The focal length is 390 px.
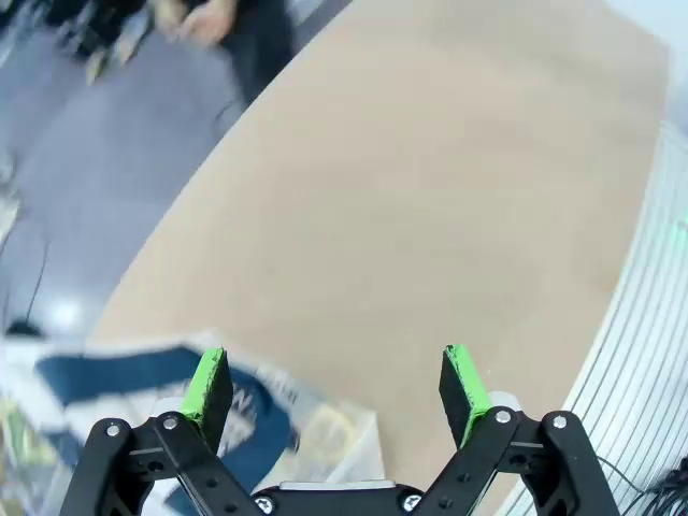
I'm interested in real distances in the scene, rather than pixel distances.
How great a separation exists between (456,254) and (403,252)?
59 mm

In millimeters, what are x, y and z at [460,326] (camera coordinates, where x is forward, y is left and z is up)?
(393, -132, -63)

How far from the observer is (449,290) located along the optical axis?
0.404 metres

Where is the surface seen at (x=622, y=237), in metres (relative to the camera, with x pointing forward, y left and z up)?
(0.417, -0.380, 0.039)

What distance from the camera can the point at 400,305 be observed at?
0.403 meters

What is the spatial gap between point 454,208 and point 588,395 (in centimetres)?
28.1

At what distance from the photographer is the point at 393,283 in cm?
41.2

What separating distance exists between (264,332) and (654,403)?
537 mm

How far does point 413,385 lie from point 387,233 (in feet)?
0.548

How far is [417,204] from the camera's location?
1.441ft

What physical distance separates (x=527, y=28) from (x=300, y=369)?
2.103 ft

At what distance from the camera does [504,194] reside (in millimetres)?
433

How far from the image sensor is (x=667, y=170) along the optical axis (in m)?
0.478

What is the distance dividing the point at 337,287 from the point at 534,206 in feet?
0.841

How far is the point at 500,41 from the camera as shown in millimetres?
513

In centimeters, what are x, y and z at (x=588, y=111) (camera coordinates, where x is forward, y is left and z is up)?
(47.2, -38.5, 23.6)

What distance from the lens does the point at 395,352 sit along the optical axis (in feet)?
1.272

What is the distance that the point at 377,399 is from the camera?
0.374 metres
